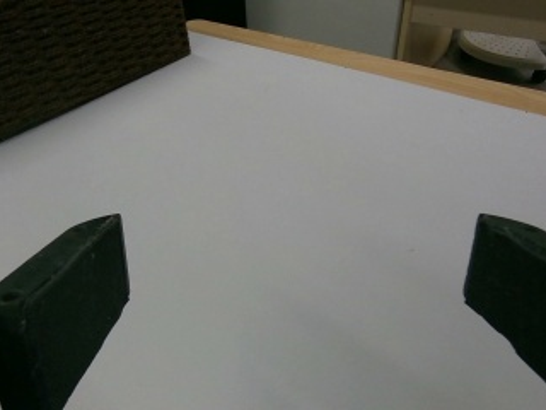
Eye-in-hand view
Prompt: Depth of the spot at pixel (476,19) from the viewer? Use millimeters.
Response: 1249 mm

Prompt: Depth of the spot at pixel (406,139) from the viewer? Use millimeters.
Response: 340 mm

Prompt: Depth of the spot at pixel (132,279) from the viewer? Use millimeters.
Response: 246 mm

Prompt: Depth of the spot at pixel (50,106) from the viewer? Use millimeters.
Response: 408 mm

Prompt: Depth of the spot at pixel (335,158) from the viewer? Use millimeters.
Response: 327 mm

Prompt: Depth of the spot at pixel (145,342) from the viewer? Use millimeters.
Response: 212 mm

